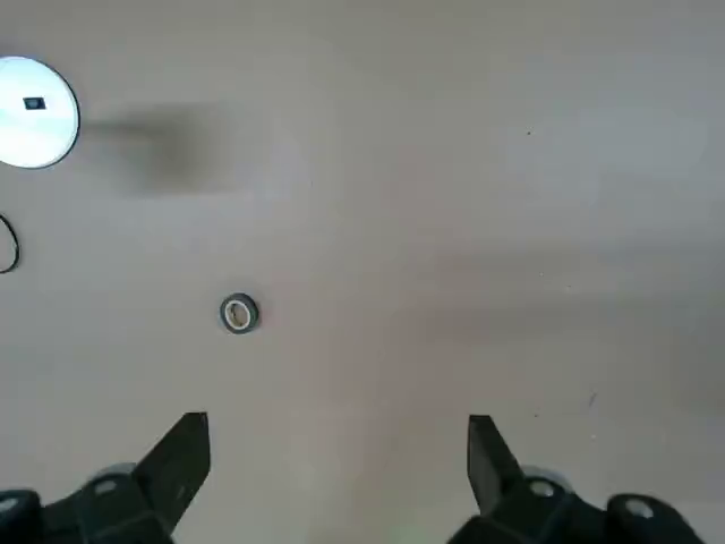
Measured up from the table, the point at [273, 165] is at 0.0 inches.
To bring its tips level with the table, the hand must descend 18.1 inches.
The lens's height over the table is 23.9 inches.
